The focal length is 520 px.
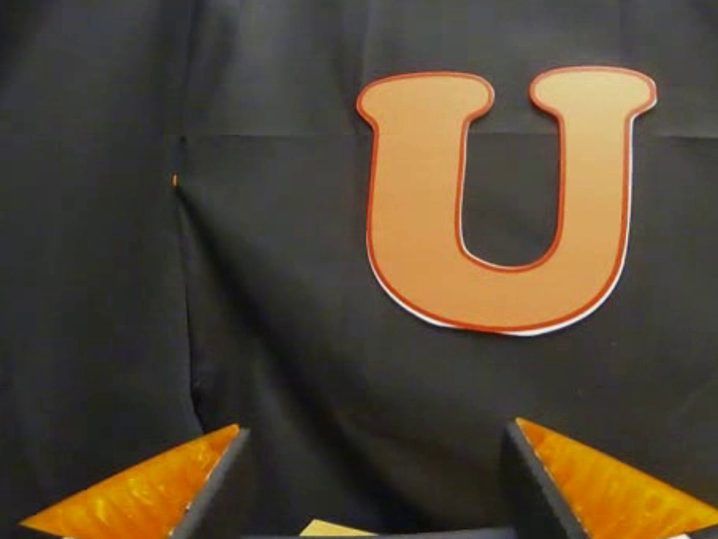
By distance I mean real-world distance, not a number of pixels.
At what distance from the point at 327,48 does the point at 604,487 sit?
578 mm

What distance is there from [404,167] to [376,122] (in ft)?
0.218

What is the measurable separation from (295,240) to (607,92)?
1.237ft

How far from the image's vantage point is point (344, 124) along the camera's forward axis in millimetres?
541

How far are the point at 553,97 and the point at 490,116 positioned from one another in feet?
0.223

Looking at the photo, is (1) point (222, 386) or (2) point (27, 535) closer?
(2) point (27, 535)

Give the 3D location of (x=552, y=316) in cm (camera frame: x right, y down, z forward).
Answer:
(18.0, 5.2, 44.5)

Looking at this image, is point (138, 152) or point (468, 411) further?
point (138, 152)

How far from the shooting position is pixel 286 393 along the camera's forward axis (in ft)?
2.109

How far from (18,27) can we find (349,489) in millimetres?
826

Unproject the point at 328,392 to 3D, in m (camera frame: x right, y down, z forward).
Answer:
(-0.037, 0.166, 0.580)

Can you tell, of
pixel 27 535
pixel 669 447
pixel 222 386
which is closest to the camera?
pixel 27 535

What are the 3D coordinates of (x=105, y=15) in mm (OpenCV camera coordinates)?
(-354, -381, 539)

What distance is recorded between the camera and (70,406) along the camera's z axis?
1.943ft

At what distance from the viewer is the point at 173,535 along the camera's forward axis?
91 millimetres

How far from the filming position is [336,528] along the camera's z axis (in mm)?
613

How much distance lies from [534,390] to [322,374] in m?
0.244

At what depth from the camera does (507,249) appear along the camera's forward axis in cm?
46.5

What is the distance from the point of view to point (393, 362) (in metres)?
0.526

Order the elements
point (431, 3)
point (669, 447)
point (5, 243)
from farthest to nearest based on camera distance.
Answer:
point (5, 243)
point (431, 3)
point (669, 447)

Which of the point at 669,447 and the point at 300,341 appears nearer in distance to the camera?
the point at 669,447

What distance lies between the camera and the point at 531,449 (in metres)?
0.132

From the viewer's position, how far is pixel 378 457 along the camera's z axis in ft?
1.877
